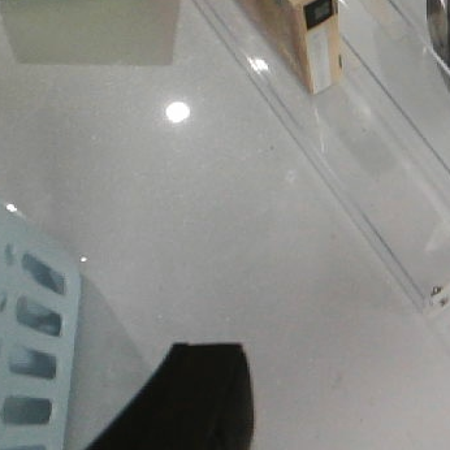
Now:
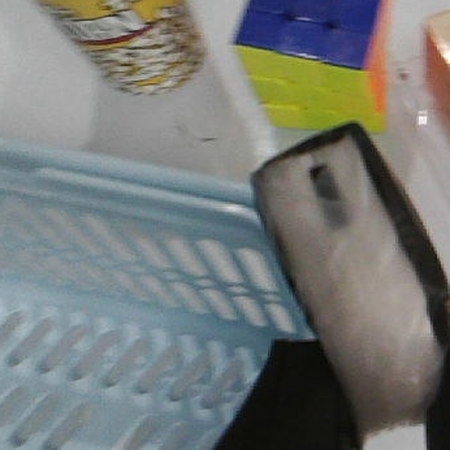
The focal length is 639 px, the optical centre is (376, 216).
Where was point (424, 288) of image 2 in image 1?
moved
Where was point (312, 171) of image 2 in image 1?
moved
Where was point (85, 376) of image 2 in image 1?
out of view
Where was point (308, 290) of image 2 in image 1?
moved
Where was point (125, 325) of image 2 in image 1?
out of view
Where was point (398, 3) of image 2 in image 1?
out of view
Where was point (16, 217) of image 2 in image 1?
out of view
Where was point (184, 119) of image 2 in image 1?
out of view
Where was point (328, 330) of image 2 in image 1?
moved
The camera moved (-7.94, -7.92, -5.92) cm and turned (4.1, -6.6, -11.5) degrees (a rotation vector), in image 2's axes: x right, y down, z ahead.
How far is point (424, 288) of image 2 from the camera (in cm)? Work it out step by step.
In image 1: it moved, so can't triangulate
Estimated depth: about 9.9 cm
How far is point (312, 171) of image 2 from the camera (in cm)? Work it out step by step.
In image 1: it moved, so can't triangulate
Estimated depth: about 10.2 cm
